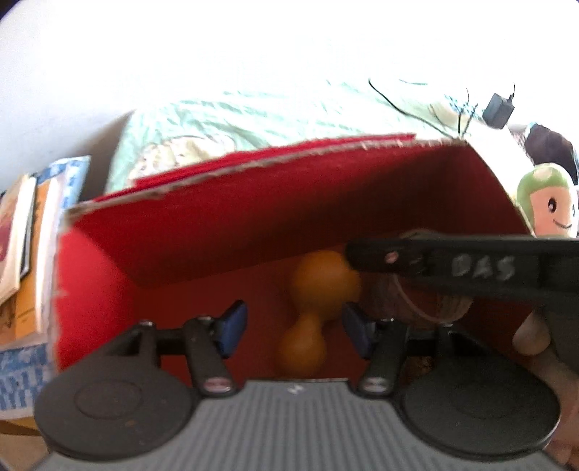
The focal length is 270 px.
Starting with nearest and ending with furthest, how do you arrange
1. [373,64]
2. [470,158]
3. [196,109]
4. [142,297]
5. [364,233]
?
[470,158] < [142,297] < [364,233] < [196,109] < [373,64]

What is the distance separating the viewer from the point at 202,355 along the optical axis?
72mm

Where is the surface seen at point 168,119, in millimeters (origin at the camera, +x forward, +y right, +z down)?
(362, -208, -193)

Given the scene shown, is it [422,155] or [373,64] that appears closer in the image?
[422,155]

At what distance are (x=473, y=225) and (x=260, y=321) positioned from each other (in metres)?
0.20

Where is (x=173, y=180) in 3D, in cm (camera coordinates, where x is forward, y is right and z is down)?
(13.6, -7.0, -3.3)

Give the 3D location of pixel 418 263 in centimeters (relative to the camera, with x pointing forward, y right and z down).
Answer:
(9.1, 4.3, 0.8)

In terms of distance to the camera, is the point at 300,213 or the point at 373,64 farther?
the point at 373,64

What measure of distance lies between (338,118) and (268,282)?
0.926 feet

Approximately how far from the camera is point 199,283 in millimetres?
235

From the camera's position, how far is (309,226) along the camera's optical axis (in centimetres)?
21.6

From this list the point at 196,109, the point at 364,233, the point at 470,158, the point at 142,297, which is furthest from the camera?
the point at 196,109

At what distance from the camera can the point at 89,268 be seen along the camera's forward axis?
0.13 metres

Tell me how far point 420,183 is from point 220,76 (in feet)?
1.26

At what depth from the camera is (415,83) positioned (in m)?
0.49

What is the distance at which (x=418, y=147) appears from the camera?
173 mm

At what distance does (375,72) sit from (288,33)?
20.9cm

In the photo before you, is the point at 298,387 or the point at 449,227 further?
the point at 449,227

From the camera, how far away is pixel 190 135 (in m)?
0.34

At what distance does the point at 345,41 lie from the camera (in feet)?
1.29

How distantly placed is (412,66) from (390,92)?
11.8 centimetres

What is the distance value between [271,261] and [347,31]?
0.43 meters

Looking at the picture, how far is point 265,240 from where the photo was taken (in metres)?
0.21
